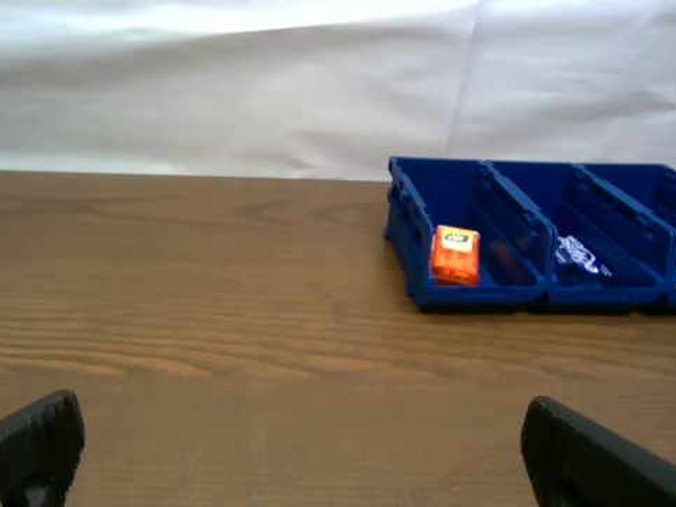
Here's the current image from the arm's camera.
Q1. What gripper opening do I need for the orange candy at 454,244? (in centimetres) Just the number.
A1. 4

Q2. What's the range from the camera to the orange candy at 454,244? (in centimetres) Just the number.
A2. 39

